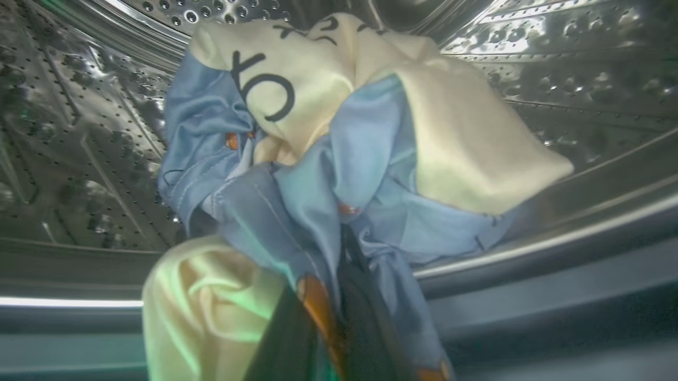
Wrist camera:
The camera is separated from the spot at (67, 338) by 2.9 inches.
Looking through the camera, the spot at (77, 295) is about 3.3 inches away.
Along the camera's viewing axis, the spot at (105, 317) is 3.3 inches out.
